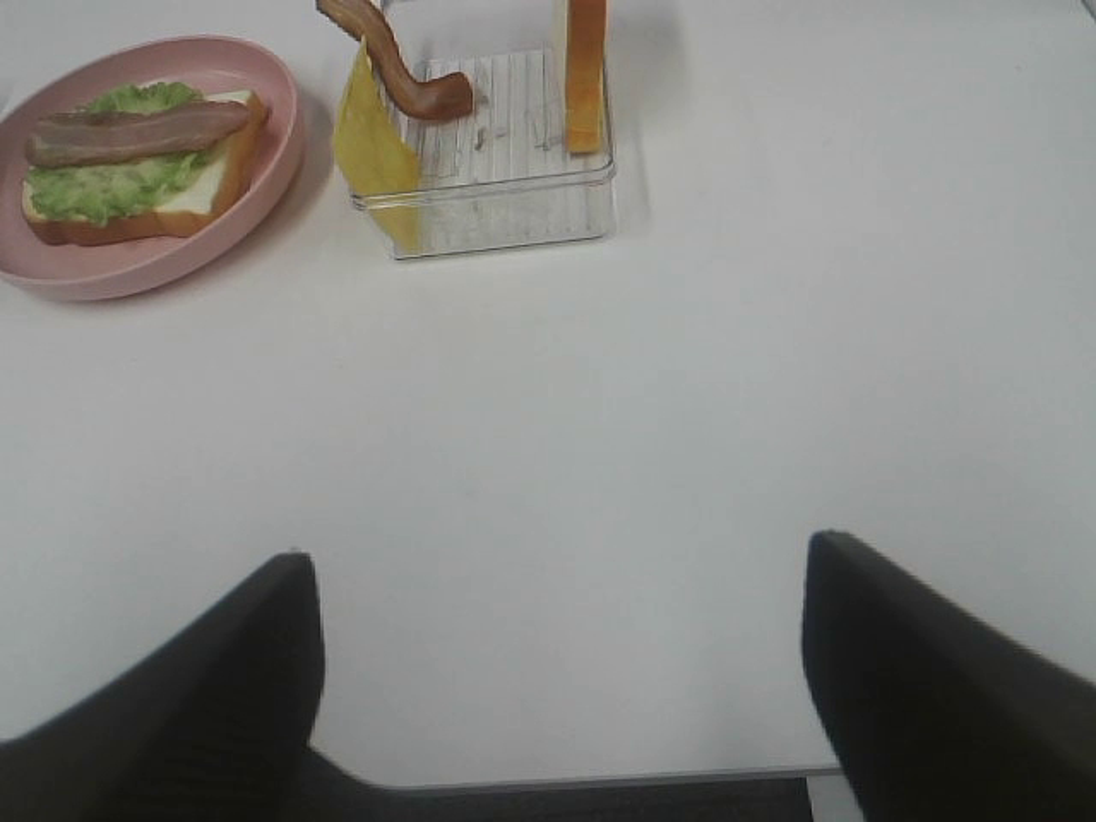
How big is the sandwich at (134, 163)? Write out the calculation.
True span: about 12.1 cm
Opposite edges: (29, 163), (252, 163)
Span in pixels = 252 - 29 = 223 px
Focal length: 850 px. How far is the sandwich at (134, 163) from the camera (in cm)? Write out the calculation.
Depth = focal length * true span / span in pixels = 850 * 12.1 / 223 = 46.1 cm
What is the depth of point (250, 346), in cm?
43.0
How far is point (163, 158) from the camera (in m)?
0.474
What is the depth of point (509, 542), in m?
0.350
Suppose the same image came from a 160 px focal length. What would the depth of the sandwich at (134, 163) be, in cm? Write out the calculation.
Depth = focal length * true span / span in pixels = 160 * 12.1 / 223 = 8.7 cm
